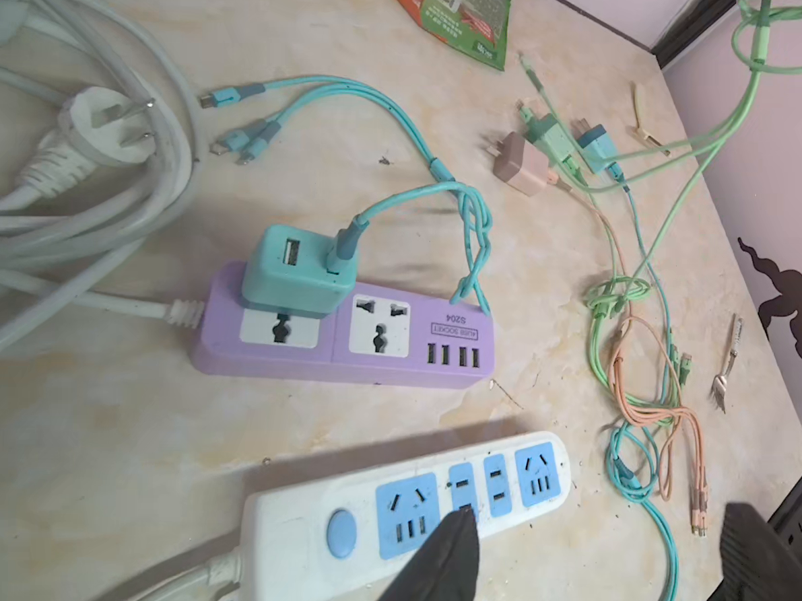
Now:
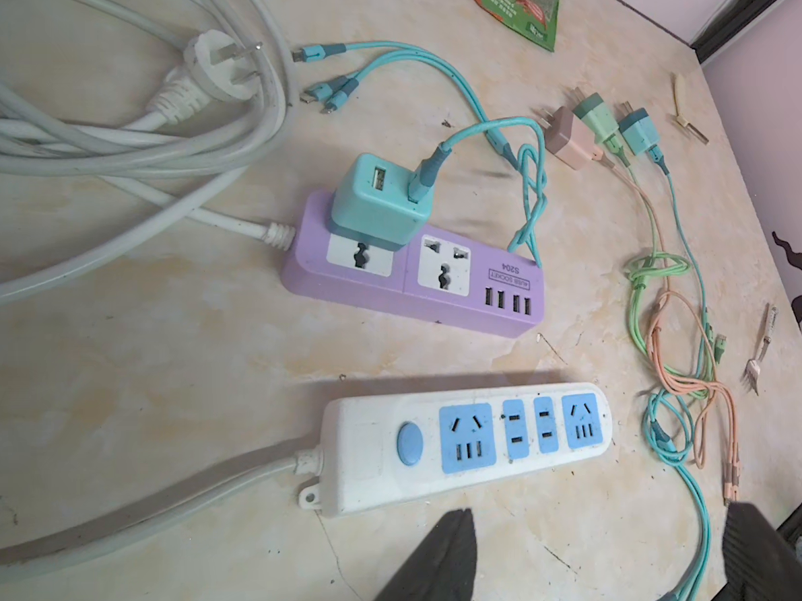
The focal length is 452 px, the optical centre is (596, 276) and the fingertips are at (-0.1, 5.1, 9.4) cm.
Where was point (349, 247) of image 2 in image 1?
[267, 320]
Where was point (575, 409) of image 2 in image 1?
[530, 463]
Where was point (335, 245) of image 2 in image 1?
[250, 320]
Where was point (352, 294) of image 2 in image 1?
[273, 370]
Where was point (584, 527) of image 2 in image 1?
[544, 582]
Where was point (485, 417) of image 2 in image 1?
[429, 488]
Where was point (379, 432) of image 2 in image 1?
[305, 527]
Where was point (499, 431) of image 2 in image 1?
[445, 501]
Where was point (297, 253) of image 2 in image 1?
[204, 336]
